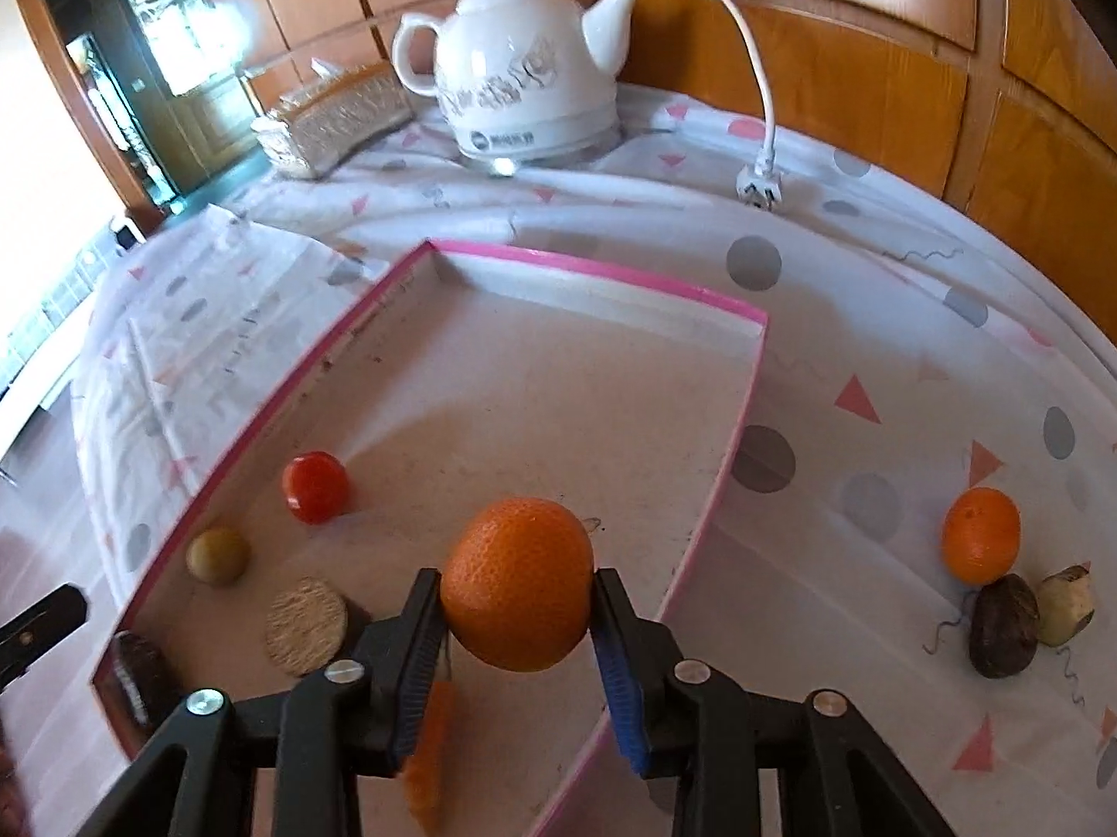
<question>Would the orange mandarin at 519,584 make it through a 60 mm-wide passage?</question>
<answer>yep</answer>
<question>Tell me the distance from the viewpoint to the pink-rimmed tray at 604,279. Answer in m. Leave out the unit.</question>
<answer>0.206</answer>
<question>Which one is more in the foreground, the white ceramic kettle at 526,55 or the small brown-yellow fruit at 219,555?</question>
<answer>small brown-yellow fruit</answer>
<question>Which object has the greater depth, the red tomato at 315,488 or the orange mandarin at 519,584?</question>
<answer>red tomato</answer>
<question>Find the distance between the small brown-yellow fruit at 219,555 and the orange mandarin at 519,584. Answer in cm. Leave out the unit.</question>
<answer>15.0</answer>
